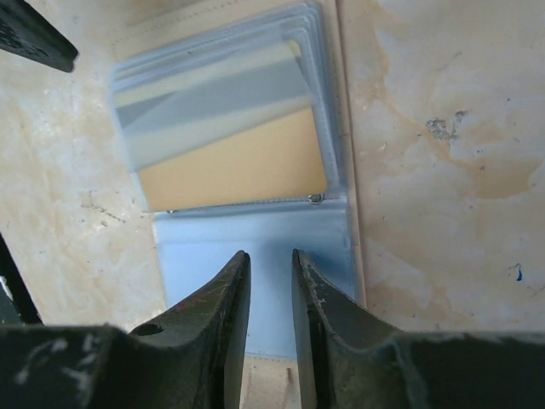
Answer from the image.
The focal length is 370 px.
### Estimate the camera's range to the spot at (433, 55). Answer in millimeters.
122 mm

### From where the camera stands, is the spot at (232, 315) or the spot at (509, 123) closer?
the spot at (232, 315)

### How much farther into the scene does the spot at (361, 224) lie than the spot at (542, 87)? Answer in millimeters.
33 mm

